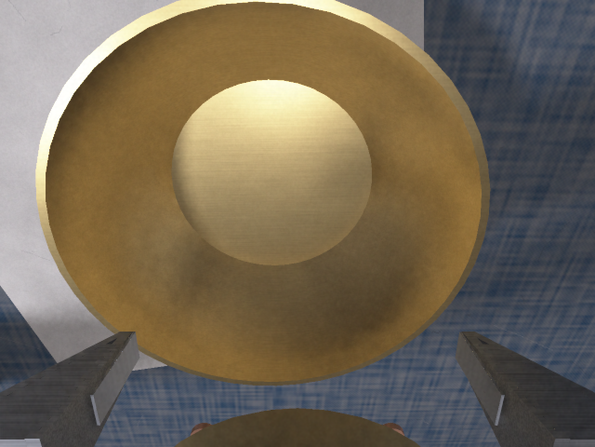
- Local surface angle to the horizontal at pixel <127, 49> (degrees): 79
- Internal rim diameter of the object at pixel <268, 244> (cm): 17
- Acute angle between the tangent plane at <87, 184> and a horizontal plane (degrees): 67
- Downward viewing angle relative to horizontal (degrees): 60
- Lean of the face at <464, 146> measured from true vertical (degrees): 9
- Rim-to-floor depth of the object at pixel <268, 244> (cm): 6
